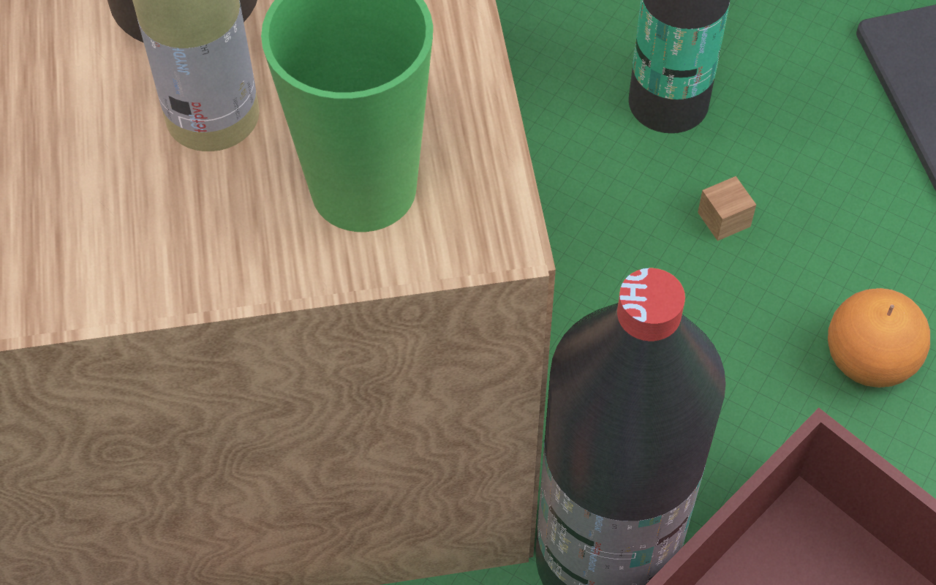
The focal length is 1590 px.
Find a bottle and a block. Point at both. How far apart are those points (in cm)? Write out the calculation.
Bottle: at (626, 436), depth ~ 77.1 cm
Block: at (726, 208), depth ~ 110.2 cm
Difference across the image ~ 16.4 cm
Depth difference = 110.2 - 77.1 = 33.1 cm
Straight-line distance = sqrt(difference across the image**2 + depth difference**2) = sqrt(16.4**2 + 33.1**2) = 36.9 cm
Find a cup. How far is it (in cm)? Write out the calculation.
Pixel: (357, 129)
Edge pixels: (284, 115), (423, 115)
Span in pixels = 423 - 284 = 139 px
Real span ~ 5.8 cm
Depth = focal length * real span / span in pixels = 1590 * 5.8 / 139 = 66.3 cm
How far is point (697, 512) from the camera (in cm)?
101.2
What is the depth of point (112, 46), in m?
0.78
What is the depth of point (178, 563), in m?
0.91
